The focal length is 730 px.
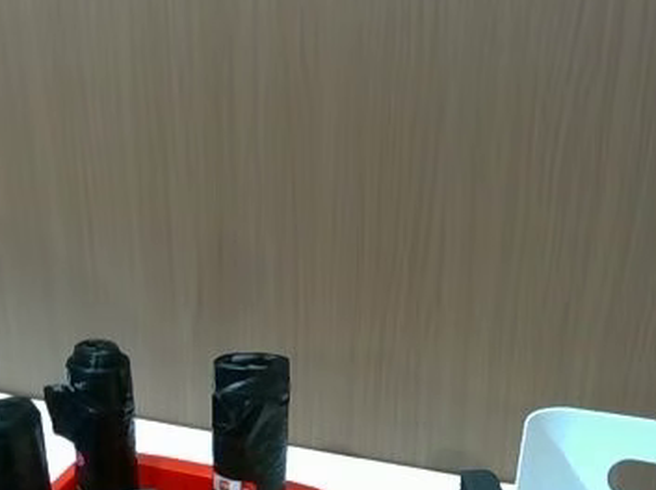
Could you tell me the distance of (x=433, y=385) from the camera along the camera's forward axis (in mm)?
599

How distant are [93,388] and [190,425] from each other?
0.25 meters

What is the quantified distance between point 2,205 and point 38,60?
140 millimetres

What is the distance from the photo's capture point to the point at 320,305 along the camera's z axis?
0.61 meters

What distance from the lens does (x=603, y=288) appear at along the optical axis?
0.54 m

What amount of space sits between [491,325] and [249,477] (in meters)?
0.24

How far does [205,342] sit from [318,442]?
13.4 cm

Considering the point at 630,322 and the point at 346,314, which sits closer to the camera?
the point at 630,322

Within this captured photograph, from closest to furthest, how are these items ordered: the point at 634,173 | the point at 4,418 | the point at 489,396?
1. the point at 4,418
2. the point at 634,173
3. the point at 489,396

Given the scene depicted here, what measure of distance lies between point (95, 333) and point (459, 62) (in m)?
0.40

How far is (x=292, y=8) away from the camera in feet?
1.80

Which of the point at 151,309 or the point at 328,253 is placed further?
the point at 151,309

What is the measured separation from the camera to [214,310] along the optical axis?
2.082 feet

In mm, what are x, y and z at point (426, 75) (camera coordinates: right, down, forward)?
(71, -122, 537)

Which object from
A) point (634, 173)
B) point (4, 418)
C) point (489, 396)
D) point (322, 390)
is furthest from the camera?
point (322, 390)

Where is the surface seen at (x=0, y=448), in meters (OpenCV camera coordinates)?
(-0.160, 0.100, 0.346)

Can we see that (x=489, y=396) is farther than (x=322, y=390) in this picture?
No

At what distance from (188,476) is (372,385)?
0.19 metres

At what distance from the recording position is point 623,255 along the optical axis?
0.53m

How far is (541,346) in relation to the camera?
1.859 ft

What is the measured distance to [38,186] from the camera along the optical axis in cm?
64.9

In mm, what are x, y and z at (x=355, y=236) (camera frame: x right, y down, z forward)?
(22, -6, 583)

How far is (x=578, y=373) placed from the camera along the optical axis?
1.851 ft
